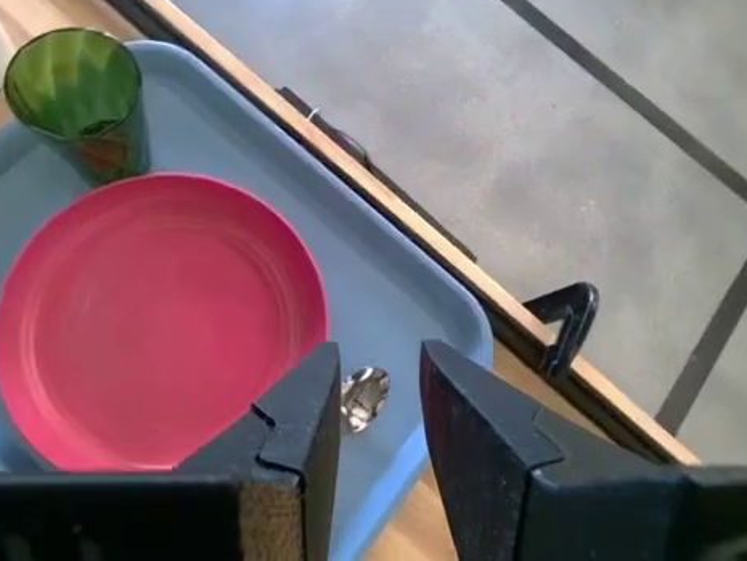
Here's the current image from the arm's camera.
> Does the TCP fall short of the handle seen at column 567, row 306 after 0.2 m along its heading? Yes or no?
Yes.
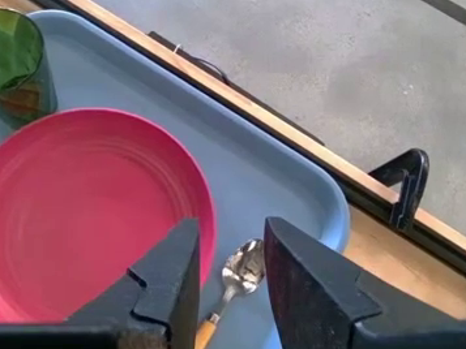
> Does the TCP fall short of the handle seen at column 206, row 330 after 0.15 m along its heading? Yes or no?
Yes.
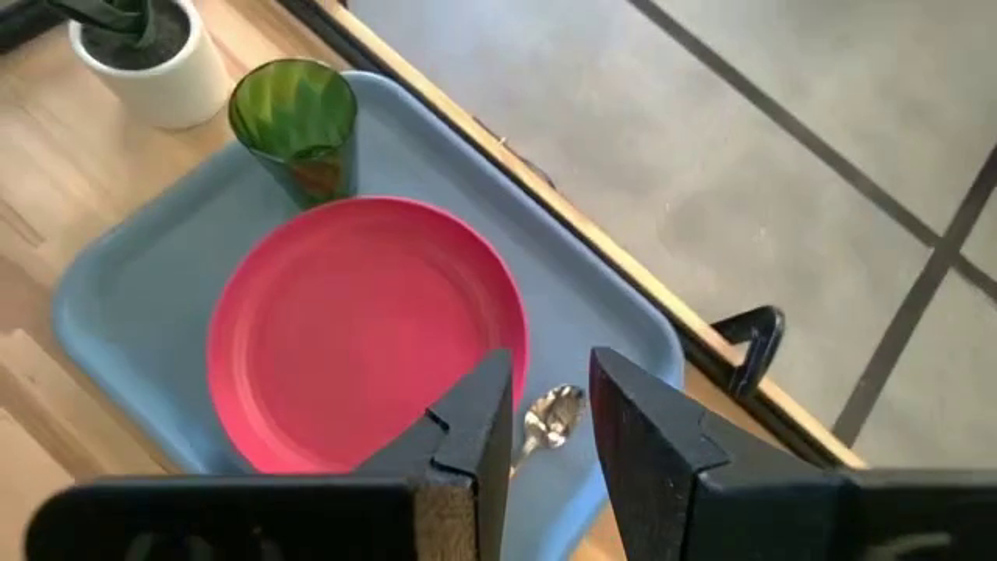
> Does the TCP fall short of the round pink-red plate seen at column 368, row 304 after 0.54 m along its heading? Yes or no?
No.
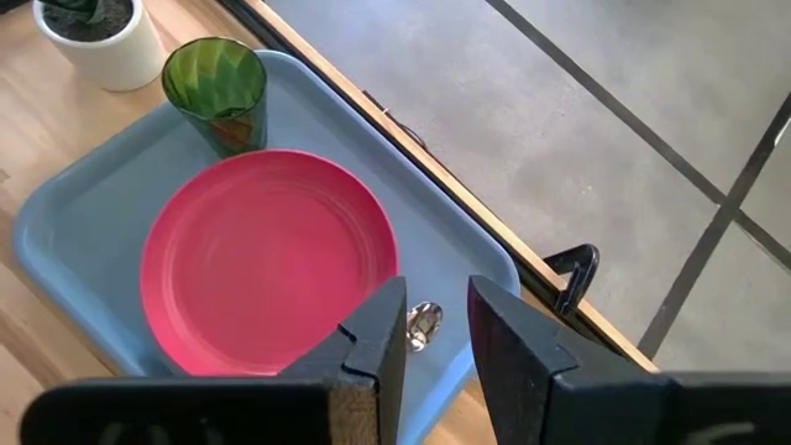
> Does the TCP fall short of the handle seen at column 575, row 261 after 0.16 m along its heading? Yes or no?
Yes.
